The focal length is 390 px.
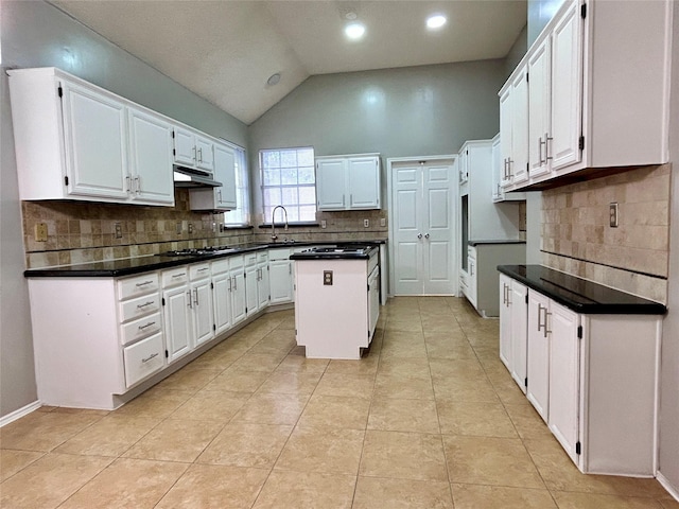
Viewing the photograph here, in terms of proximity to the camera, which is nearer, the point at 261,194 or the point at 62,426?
the point at 62,426

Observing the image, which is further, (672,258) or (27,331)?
(27,331)

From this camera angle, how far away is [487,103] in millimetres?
5730

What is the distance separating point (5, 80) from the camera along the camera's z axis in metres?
2.43

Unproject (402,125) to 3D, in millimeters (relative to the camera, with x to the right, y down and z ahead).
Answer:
(971, -1983, 5945)

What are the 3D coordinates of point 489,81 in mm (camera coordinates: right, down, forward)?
(2218, -2563, 5711)

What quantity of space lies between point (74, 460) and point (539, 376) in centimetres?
256

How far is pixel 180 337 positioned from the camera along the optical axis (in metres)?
3.19

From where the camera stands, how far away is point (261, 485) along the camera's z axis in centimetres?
177

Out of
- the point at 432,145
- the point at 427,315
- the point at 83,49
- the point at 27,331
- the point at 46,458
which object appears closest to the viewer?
the point at 46,458

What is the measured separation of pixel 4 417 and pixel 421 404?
103 inches

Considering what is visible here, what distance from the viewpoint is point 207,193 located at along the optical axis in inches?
179

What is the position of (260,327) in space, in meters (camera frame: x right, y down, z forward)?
(-0.94, 0.86, 4.59)

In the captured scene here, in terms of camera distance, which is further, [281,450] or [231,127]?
[231,127]

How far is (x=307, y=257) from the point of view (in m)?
3.38

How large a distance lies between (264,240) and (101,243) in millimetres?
3304

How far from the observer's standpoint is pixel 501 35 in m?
5.02

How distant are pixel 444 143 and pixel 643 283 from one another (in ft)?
14.7

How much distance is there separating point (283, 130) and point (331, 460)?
208 inches

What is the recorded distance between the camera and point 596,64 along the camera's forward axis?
5.63ft

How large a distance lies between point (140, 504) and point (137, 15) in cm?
355

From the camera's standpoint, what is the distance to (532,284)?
88.8 inches

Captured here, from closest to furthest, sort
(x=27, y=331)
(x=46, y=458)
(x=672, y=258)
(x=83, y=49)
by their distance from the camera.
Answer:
(x=672, y=258)
(x=46, y=458)
(x=27, y=331)
(x=83, y=49)
